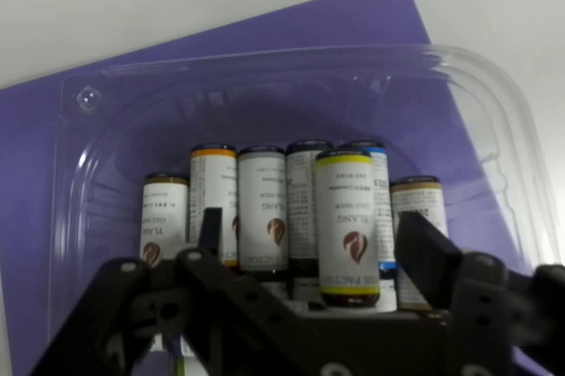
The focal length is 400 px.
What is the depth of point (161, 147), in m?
0.223
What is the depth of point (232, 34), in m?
0.233
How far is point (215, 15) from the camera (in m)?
0.237
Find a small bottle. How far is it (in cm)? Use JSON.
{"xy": [348, 256], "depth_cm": 15.7}
